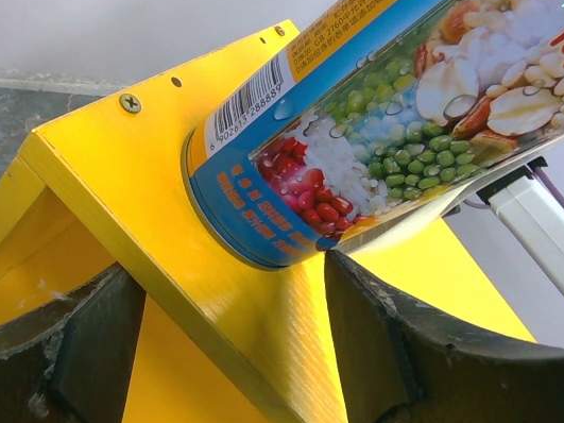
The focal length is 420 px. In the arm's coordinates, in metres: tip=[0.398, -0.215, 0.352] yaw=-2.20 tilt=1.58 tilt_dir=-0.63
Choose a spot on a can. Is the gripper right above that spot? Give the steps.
Can: at (393, 110)
Spot straight below the gripper: (233, 257)
Error right in the image ≈ -0.012 m (measured in the arm's xy plane; from this camera angle, the point appears right of the landing spot)
Error up in the image ≈ -0.002 m
Image right, in the arm's axes = (cos(yaw), sin(yaw)) = (cos(-2.20), sin(-2.20)) = (-0.589, -0.808)
Image up, in the arm's axes = (-sin(yaw), cos(yaw)) = (0.808, -0.589)
Move = error right * image right + error up * image up = -0.012 * (-0.589, -0.808) + (-0.002) * (0.808, -0.589) = (0.005, 0.011) m
New position = tip + move = (0.398, -0.215) + (0.005, 0.011) = (0.403, -0.204) m
Distance to move = sqrt(0.005^2 + 0.011^2) = 0.012 m
Lined up (within 0.02 m)? 0.012 < 0.02, so yes
